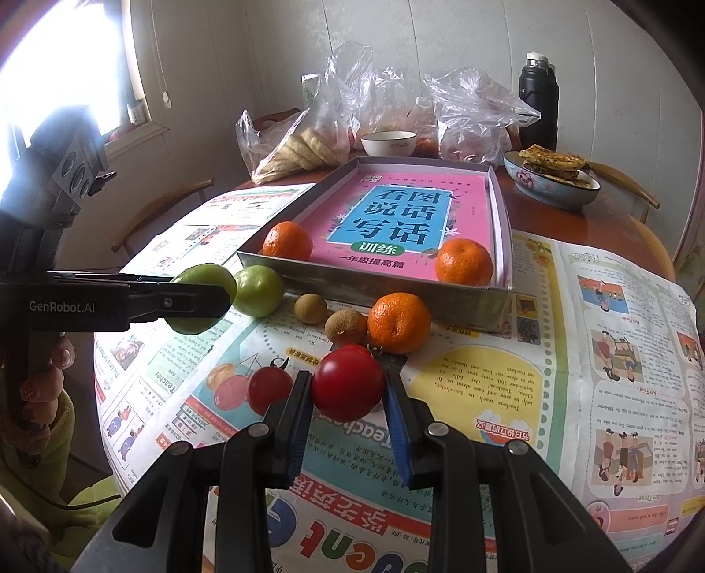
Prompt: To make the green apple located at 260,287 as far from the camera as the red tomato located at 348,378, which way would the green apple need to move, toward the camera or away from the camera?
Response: toward the camera

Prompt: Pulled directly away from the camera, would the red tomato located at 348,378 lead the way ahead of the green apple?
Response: no

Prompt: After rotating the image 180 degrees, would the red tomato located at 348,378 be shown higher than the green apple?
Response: yes

